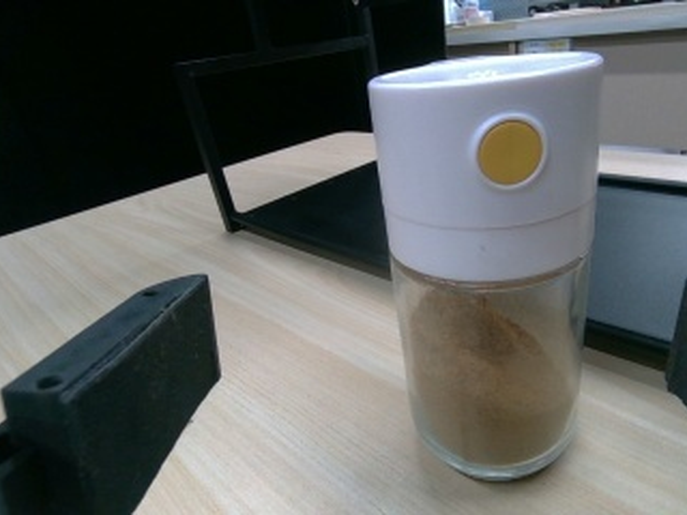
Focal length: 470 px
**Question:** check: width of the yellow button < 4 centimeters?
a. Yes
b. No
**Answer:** a

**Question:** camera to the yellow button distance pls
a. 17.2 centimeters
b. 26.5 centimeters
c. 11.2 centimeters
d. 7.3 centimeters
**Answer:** c

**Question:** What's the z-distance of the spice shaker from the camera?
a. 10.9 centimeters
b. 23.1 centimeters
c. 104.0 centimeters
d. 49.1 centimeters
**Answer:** a

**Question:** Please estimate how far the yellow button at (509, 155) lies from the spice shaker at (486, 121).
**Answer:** 1.0 centimeters

